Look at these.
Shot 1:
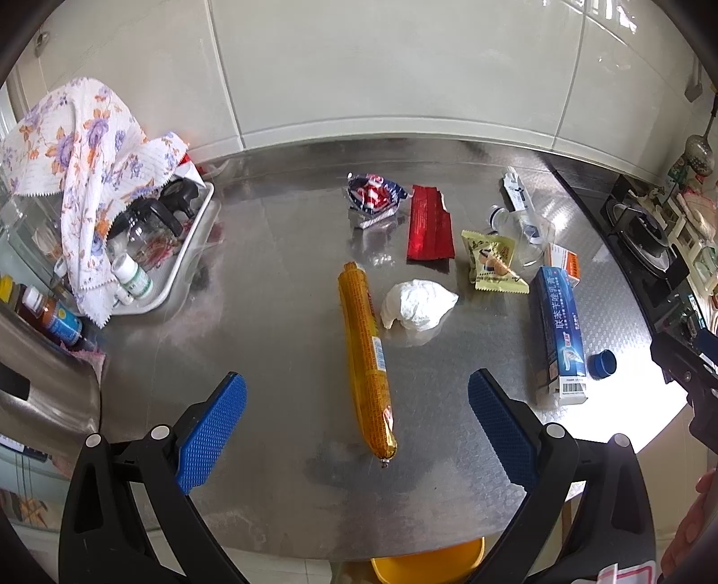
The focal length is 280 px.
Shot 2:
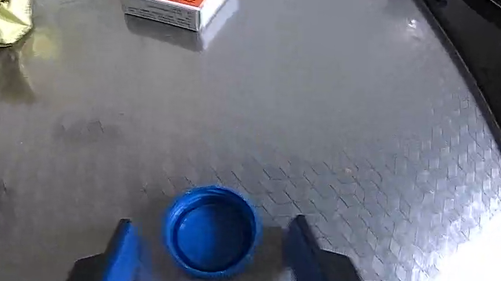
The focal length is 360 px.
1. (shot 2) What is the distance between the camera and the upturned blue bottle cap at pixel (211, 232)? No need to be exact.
12 centimeters.
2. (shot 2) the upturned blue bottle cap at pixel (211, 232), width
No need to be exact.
3 centimeters.
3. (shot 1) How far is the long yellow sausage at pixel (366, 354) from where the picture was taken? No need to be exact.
22 centimeters.
